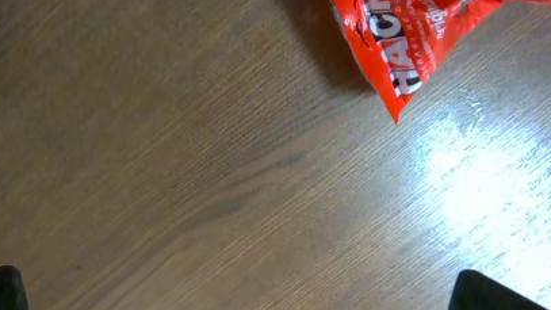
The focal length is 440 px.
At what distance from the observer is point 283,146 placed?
0.962ft

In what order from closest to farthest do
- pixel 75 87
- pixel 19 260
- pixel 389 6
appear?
pixel 389 6
pixel 75 87
pixel 19 260

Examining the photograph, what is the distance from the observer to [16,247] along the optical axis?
0.938 feet

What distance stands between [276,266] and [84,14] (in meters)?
0.21

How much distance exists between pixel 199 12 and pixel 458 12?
147mm

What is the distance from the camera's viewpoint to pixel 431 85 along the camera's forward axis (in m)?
0.30

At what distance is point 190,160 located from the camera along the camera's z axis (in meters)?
0.29

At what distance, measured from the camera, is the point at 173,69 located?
0.27 meters

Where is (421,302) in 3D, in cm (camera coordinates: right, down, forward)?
(10.5, 10.6, 33.4)

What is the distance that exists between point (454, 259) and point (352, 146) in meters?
0.11

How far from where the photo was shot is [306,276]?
1.041 ft

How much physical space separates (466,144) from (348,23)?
0.13m

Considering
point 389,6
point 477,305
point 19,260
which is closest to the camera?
point 477,305

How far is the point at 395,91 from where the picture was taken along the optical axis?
0.864 feet

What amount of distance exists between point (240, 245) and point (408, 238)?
4.64 inches

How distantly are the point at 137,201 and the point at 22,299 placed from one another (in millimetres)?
201

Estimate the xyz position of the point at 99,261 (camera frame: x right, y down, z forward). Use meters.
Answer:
(-0.121, 0.073, 0.296)

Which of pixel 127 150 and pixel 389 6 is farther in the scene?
pixel 127 150

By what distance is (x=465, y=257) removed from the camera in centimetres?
33.0

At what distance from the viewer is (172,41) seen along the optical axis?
0.27m

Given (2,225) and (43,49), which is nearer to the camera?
(43,49)

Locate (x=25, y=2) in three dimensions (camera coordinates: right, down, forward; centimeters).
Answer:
(-15.4, -9.4, 25.1)
